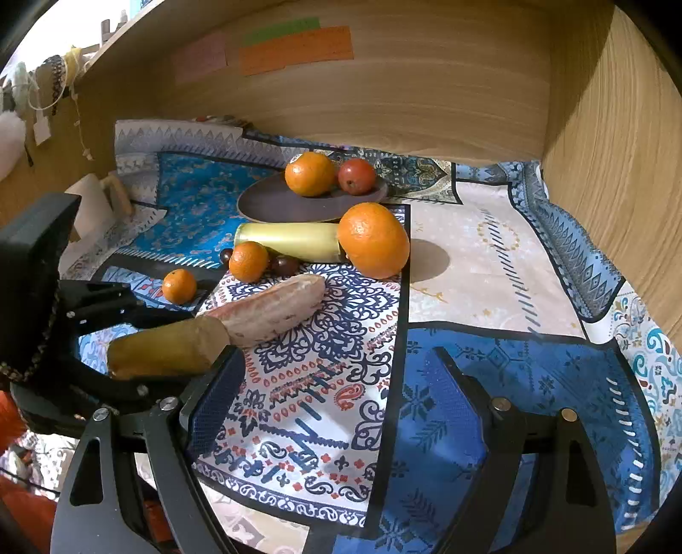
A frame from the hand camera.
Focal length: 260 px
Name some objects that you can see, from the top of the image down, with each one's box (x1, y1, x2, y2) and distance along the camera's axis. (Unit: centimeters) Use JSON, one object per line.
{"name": "orange fruit", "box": [284, 151, 336, 197], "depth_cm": 31.0}
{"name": "patterned patchwork cloth", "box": [119, 153, 275, 268], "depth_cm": 39.5}
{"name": "red tomato", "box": [338, 158, 376, 196], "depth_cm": 30.8}
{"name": "dark brown plate", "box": [237, 173, 388, 223], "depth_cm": 34.0}
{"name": "patterned patchwork cloth", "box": [399, 181, 583, 337], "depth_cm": 22.7}
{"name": "orange fruit", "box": [338, 202, 410, 279], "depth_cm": 18.4}
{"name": "yellow-green cylinder", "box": [234, 222, 347, 263], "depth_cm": 22.3}
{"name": "orange fruit", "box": [228, 241, 269, 283], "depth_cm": 21.3}
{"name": "patterned patchwork cloth", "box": [196, 264, 404, 527], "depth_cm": 12.2}
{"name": "orange fruit", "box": [162, 268, 197, 305], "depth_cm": 20.3}

